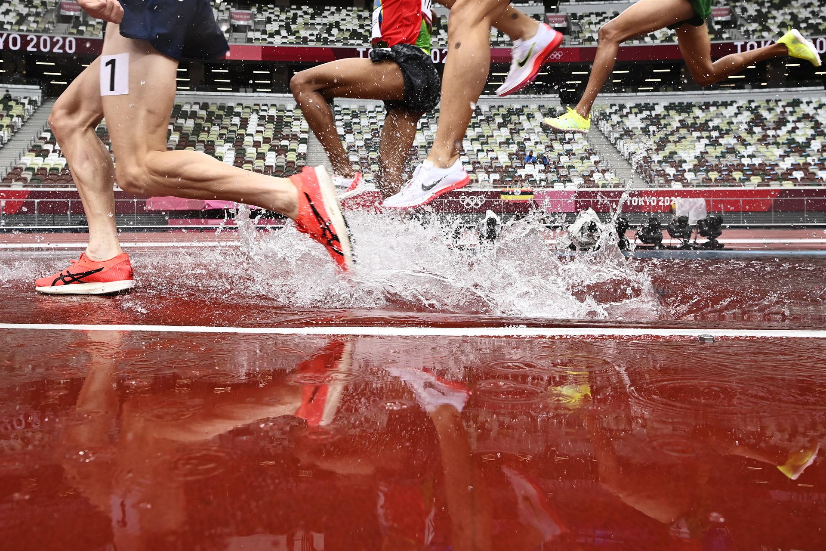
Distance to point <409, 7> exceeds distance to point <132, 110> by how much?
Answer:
62cm farther.
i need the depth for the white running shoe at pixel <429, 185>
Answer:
240cm, roughly.
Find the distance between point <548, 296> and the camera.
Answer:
Its depth is about 208cm.
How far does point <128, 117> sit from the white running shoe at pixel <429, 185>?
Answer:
They're about 89cm apart.
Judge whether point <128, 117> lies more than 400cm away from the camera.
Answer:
no
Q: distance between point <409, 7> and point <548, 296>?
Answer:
Somewhere around 130cm.
